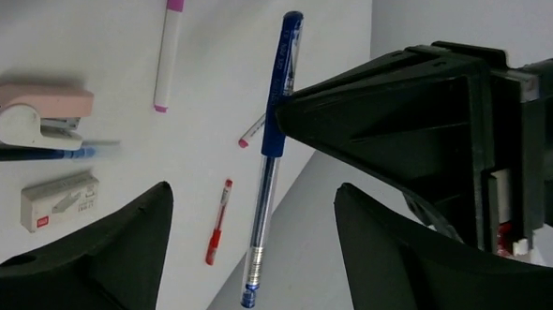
Input: The blue pen at <283, 73>, relative to the gripper: left side or right side? Tell me briefly.
Output: Right, I think.
Input: How far must the fingertips go to be at the red pen at <214, 242>? Tell me briefly.
Output: Looks like 42.5 centimeters.
Input: Quick check: fingertips to the blue pen at <283, 73>, along the approach axis, how far? Tell me briefly.
Output: The blue pen at <283, 73>: 4.5 centimeters.
